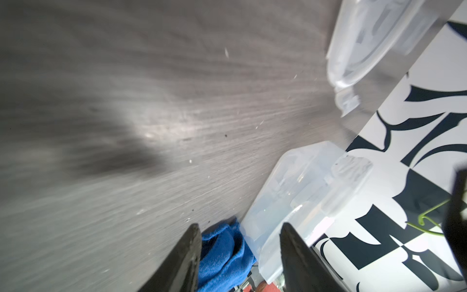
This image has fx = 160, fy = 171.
To be level with the blue cloth at column 222, row 250, the gripper must still advance 0.054 m.
The gripper is lined up with the blue cloth at column 222, row 250 once it moves 0.017 m to the left and 0.106 m down.
